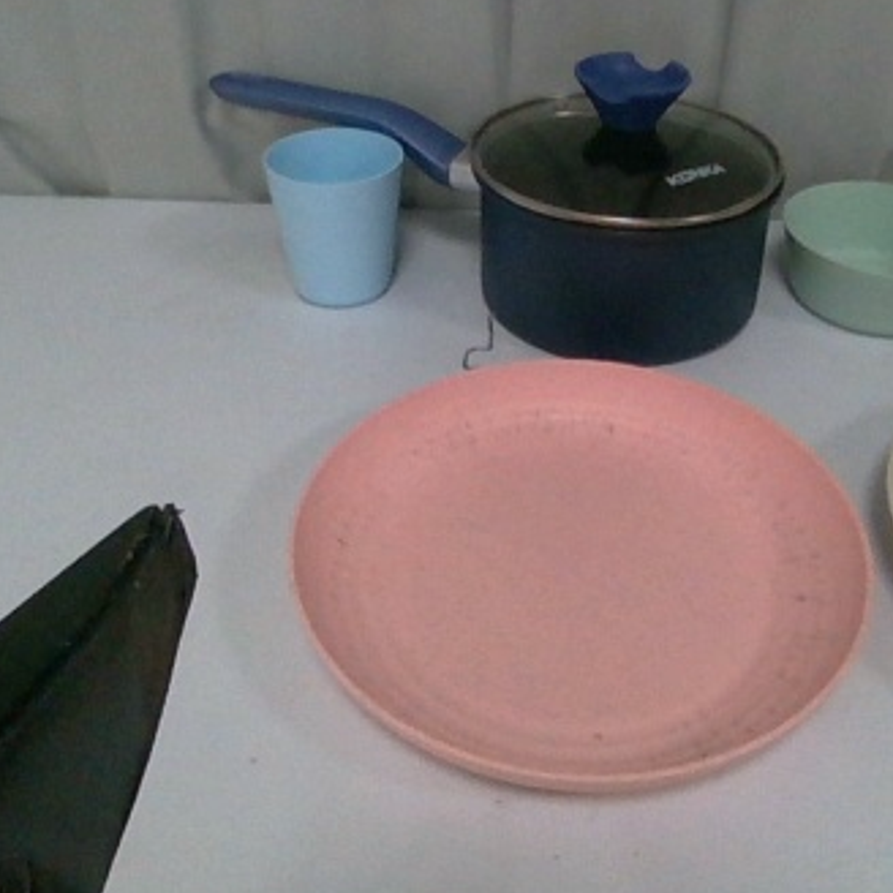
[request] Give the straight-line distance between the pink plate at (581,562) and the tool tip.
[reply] 36.1 cm
